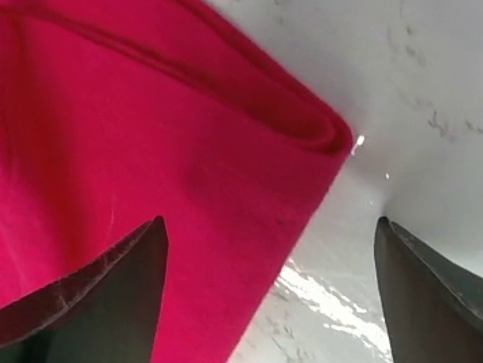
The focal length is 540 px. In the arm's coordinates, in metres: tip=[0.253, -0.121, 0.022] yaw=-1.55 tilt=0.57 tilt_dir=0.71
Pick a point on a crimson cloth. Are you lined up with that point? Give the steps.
Crimson cloth: at (48, 98)
Where the gripper would land: (287, 212)
Error right in the picture: about -0.080 m
Error up in the picture: about 0.028 m
Picture right, in the arm's axes = (cos(yaw), sin(yaw)) = (cos(-1.55), sin(-1.55)) = (0.021, -1.000)
Picture up, in the arm's axes = (-sin(yaw), cos(yaw)) = (1.000, 0.021)
Move = error right * picture right + error up * picture up = -0.080 * (0.021, -1.000) + 0.028 * (1.000, 0.021) = (0.026, 0.081) m
New position = tip + move = (0.253, -0.121) + (0.026, 0.081) = (0.279, -0.040) m
Distance to move = sqrt(0.026^2 + 0.081^2) = 0.085 m
Lined up (within 0.02 m)? 0.085 >= 0.02, so no
